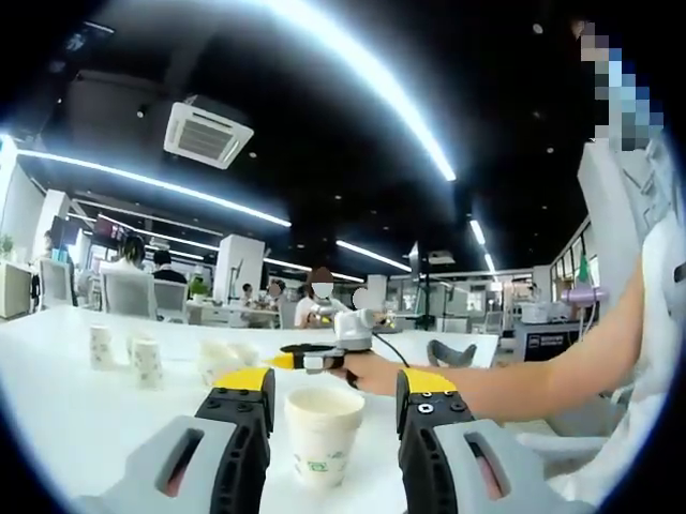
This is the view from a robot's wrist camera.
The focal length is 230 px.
Can you tell me whether the point at [299, 84] or the white paper cup near [319, 434] is closer to the camera? Answer in a sentence.
Answer:
The white paper cup near [319, 434] sits closer.
Distance, the white paper cup near [319, 434] to the point at [292, 339]? Tell me briefly.
Answer:
Looks like 92 cm.
How far is the point at [262, 416] from the point at [396, 228]? Tell me briefly.
Answer:
About 441 cm.
The point at [269, 227] and the point at [299, 84]: distance? Answer in a sentence.
Answer:
My estimate is 345 cm.
Depth estimate for the point at [396, 228], please. Tell me briefly.
Answer:
Approximately 426 cm.
Find the distance between the point at [269, 227] and the camera. Tell me briefly.
Answer:
Looks like 464 cm.
What margin of depth does the point at [436, 196] have over the point at [292, 339]? Answer in a sentence.
Answer:
It's 207 cm farther away.
